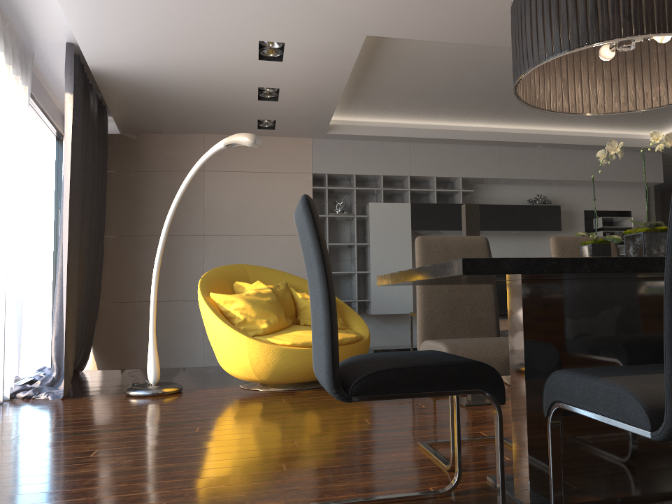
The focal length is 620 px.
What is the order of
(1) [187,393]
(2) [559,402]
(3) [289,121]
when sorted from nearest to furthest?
1. (2) [559,402]
2. (1) [187,393]
3. (3) [289,121]

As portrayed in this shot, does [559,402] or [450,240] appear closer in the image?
[559,402]

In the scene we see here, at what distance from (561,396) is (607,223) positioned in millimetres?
7397

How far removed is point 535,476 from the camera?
1856mm

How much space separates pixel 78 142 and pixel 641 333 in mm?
4598

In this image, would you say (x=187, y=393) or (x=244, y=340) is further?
(x=187, y=393)

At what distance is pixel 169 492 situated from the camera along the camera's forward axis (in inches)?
89.9

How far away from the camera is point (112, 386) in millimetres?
5369

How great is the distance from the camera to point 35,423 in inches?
149

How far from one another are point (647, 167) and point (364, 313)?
4112 millimetres

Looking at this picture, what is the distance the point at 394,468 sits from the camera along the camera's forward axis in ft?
7.96

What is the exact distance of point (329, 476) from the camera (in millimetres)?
2370

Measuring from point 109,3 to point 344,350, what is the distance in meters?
2.83

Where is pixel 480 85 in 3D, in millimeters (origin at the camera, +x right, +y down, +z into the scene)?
(1378, -1596, 5768)

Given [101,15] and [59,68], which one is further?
[59,68]

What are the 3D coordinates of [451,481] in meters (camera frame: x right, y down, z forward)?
(0.42, 0.84, 2.22)

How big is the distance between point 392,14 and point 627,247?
8.26 ft

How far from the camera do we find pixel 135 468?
104 inches

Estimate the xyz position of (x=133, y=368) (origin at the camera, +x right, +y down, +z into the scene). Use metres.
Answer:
(-2.09, 1.21, 6.72)

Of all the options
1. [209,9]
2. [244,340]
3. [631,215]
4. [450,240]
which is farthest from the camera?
[631,215]

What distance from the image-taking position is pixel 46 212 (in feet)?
20.8

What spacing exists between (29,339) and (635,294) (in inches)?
208

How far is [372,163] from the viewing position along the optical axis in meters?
7.09
